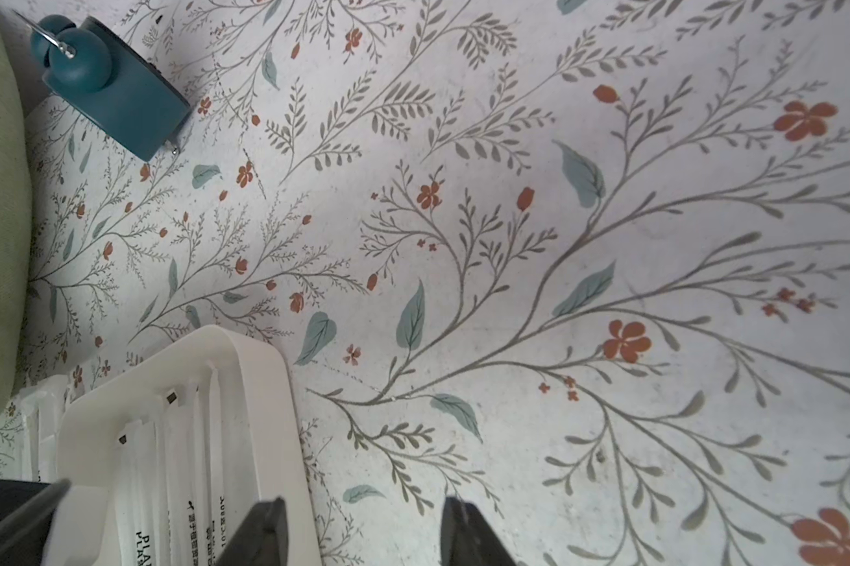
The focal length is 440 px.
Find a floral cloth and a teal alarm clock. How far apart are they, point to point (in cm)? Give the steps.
Floral cloth: at (577, 180), depth ≈ 18.6 cm
Teal alarm clock: at (97, 72), depth ≈ 28.6 cm
Gap across the image ≈ 28.0 cm
Depth gap = 28.6 − 18.6 = 10.0 cm
Distance = √(gap across the image² + depth gap²) = √(28.0² + 10.0²) = 29.7 cm
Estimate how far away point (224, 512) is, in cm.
26.1
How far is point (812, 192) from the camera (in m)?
0.145
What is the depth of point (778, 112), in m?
0.153
